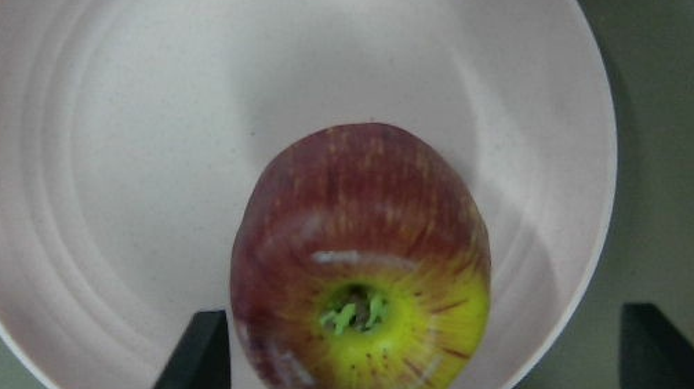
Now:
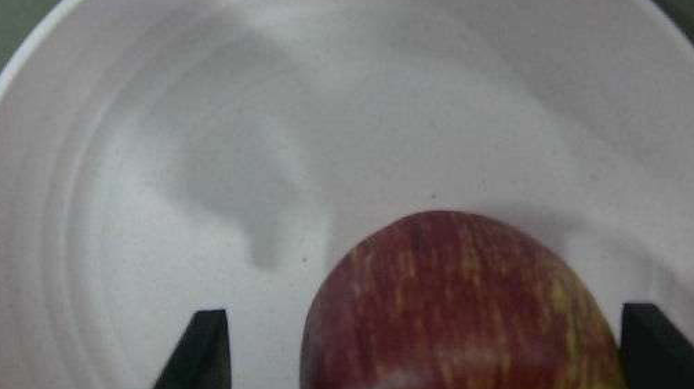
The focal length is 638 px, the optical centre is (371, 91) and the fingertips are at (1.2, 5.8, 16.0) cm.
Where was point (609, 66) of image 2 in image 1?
[538, 63]
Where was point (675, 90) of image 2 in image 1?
[580, 96]
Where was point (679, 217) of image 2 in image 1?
[550, 196]
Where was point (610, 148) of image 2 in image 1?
[517, 127]
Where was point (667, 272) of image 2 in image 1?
[527, 237]
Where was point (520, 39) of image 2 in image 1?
[481, 19]
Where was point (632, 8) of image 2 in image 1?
[570, 21]
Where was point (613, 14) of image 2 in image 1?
[555, 22]
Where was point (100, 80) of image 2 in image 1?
out of view
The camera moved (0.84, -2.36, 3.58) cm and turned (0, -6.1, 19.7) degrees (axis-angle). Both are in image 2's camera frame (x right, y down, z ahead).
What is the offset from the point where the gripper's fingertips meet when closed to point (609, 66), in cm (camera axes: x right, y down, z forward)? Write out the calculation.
Match in image 1: (538, 63)
Lens distortion: small
Corrected for the turn = (538, 63) rotated by (0, 6.1, -19.7) degrees = (591, -6)
Disparity in y = -6 − 66 = -72 px
Pixels from centre = -6 − 91 = -97 px
Depth = (focal length × move down − pixels from centre × move ahead) / disparity = (638 × (-2.36) − (-97) × 3.58) / (-72) = (-1505.68 − (-347.26)) / (-72) = -1158.42 / (-72) = 16.1 cm
Right of the camera = (x − centre x) × depth / focal length = (609 − 371) × 16.1 / 638 = 6.0 cm
Down from the camera = (y − centre y) × depth / focal length = (66 − 91) × 16.1 / 638 = -0.6 cm
From the fingertips = (right, down, depth) − fingertips = (6.0, -0.6, 16.1) − (1.2, 5.8, 16.0) = (4.8, -6.4, 0.1) cm
Would closing now pinch that exact spot? no
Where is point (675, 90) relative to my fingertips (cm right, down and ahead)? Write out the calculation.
Match in image 1: (580, 96)
Lens distortion: small
Corrected for the turn = (580, 96) rotated by (0, 6.1, -19.7) degrees = (646, 11)
Disparity in y = 11 − 90 = -79 px
Pixels from centre = 11 − 91 = -80 px
Depth = (focal length × move down − pixels from centre × move ahead) / disparity = (638 × (-2.36) − (-80) × 3.58) / (-79) = (-1505.68 − (-286.4)) / (-79) = -1219.28 / (-79) = 15.4 cm
Right of the camera = (x − centre x) × depth / focal length = (675 − 371) × 15.4 / 638 = 7.3 cm
Down from the camera = (y − centre y) × depth / focal length = (90 − 91) × 15.4 / 638 = 0.0 cm
From the fingertips = (right, down, depth) − fingertips = (7.3, 0.0, 15.4) − (1.2, 5.8, 16.0) = (6.1, -5.8, -0.6) cm
Would closing now pinch that exact spot? no
